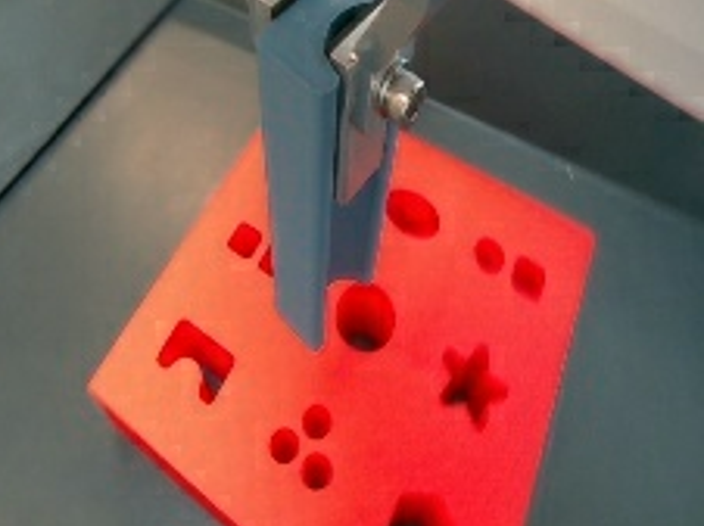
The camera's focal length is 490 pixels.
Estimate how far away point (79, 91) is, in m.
0.447
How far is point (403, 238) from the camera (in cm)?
31.4
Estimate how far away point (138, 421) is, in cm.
26.8
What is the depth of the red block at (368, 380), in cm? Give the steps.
Physical size: about 22.9 cm
Edge pixels: (163, 273), (536, 468)
Apparent size = sqrt((536 - 163)^2 + (468 - 273)^2) = 421 px
Depth = focal length * physical size / apparent size = 490 * 22.9 / 421 = 26.7 cm
